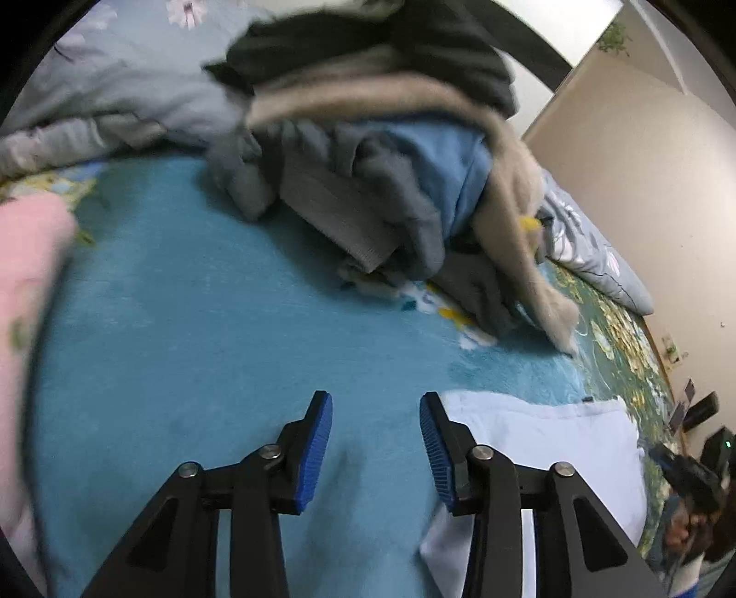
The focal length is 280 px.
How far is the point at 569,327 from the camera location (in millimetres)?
276

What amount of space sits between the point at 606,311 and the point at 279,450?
0.71 meters

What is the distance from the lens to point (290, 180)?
0.677 feet

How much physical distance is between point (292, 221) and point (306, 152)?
6.4 centimetres

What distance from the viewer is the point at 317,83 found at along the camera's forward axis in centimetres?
20.9

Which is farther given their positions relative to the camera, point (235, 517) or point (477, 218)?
point (477, 218)

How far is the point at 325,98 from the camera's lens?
7.87 inches

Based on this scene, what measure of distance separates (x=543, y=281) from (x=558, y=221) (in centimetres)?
38.0

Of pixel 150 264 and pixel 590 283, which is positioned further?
pixel 590 283

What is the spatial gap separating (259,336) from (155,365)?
2.73 inches

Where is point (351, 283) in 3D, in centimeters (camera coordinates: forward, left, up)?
(22.3, 1.7, 3.1)

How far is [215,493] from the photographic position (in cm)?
6.2

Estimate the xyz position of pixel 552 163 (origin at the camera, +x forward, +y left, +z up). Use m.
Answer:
(2.231, -1.947, 1.714)

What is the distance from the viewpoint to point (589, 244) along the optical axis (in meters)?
0.51

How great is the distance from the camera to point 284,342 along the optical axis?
17.2cm

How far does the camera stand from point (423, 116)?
204 mm

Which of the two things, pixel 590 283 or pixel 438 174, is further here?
pixel 590 283

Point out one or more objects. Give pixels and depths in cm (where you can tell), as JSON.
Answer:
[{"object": "teal blanket", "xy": [207, 322], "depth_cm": 15.5}, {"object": "pink cloth", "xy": [28, 285]}, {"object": "pale blue garment", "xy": [548, 442], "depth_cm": 20.0}]
